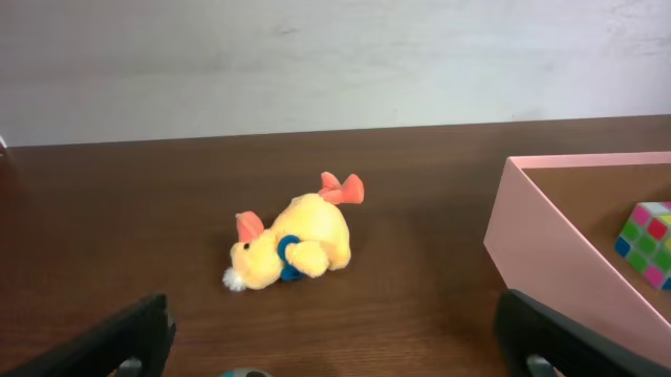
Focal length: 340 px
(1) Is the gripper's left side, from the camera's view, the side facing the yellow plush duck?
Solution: yes
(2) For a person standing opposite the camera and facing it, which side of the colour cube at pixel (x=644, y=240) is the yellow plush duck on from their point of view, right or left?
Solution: right
